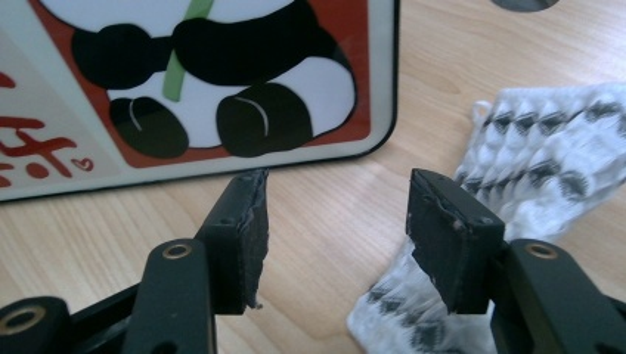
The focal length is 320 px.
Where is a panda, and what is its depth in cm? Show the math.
Position in the image: (263, 84)
Opposite edges: (89, 79), (353, 79)
Size in the image = 353 - 89 = 264 px
True size ~ 12.7 cm
Distance from the camera = focal length * true size / size in the image = 320 * 12.7 / 264 = 15.4 cm
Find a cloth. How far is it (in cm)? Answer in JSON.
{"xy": [539, 170], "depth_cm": 11.2}
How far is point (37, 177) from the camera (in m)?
0.204
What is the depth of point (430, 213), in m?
0.088
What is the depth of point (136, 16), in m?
0.132
